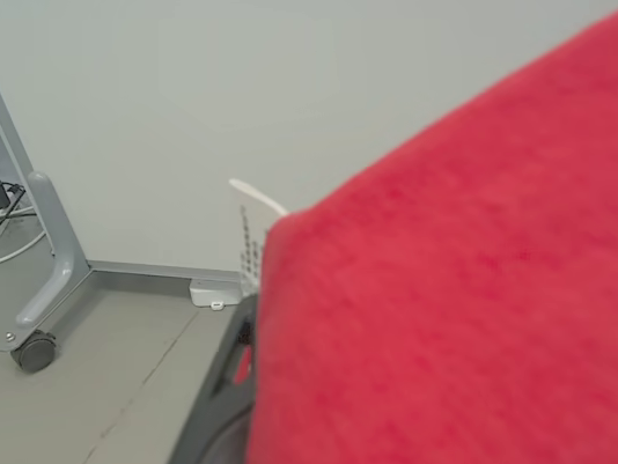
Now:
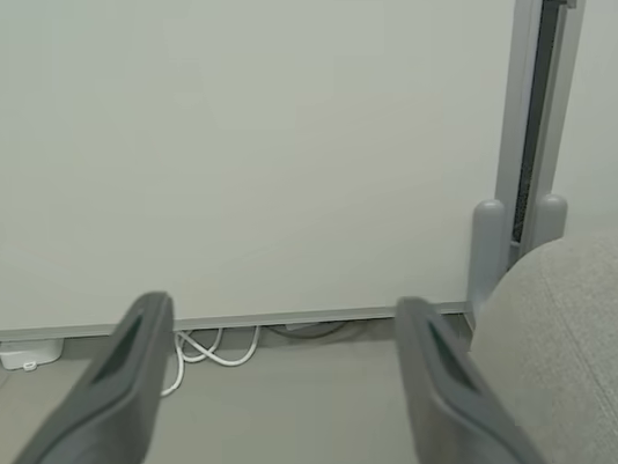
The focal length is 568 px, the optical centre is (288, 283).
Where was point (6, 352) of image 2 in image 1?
[196, 289]
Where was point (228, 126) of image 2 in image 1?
[475, 67]
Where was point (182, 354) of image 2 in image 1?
hidden
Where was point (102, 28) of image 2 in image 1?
out of view
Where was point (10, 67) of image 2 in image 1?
out of view
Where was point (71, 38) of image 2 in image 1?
out of view
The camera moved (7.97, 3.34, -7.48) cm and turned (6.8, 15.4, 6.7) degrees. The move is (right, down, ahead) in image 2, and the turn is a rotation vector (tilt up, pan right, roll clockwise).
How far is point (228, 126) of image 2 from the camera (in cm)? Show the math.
In image 1: (475, 67)
Lens distortion: small
Without the rotation = (475, 67) rotated by (-6.8, -15.4, -6.7) degrees = (292, 139)
Parallax in x = 292 − 228 = 64 px
Pixels from centre = 292 − 288 = 4 px
Depth = (focal length × move right − pixels from centre × move ahead) ÷ parallax = (568 × 7.97 − 4 × (-7.48)) ÷ 64 = (4526.96 − (-29.92)) ÷ 64 = 4556.88 ÷ 64 = 71.2 cm
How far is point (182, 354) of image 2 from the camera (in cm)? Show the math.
In image 1: hidden, so can't triangulate
Depth ≈ 91.9 cm
